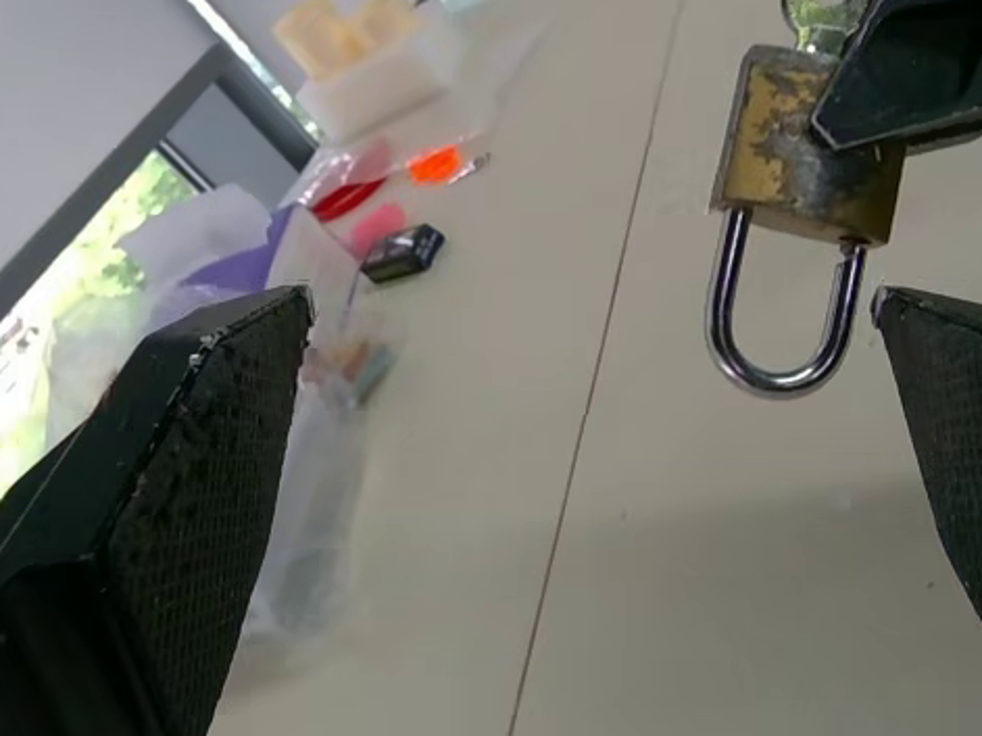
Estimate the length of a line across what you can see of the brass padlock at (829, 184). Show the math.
Actual span ≈ 2.3 cm
Endpoints: (722, 160), (894, 200)
Apparent span = √((894 − 722)² + (200 − 160)²) = 177 px
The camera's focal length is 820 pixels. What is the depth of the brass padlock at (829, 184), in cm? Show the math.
Distance = focal length × actual span ÷ apparent span = 820 × 2.3 ÷ 177 = 10.7 cm
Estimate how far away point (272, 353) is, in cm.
8.8
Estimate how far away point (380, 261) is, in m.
0.457
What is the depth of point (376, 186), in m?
0.577
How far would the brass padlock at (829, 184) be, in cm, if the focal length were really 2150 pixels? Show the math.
Distance = focal length × actual span ÷ apparent span = 2150 × 2.3 ÷ 177 = 27.9 cm
